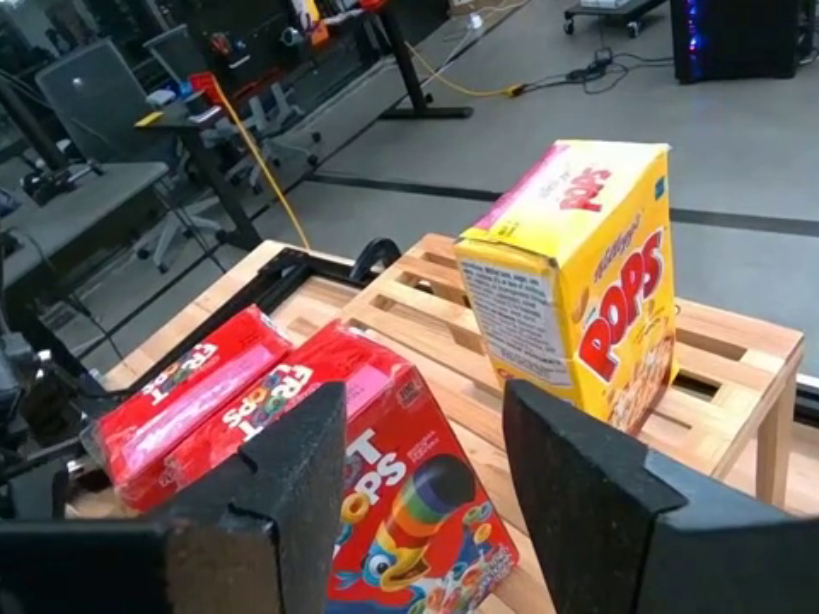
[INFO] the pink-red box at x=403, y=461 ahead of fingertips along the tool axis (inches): 1.7
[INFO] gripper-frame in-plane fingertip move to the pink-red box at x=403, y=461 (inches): left 0.1 / down 1.8
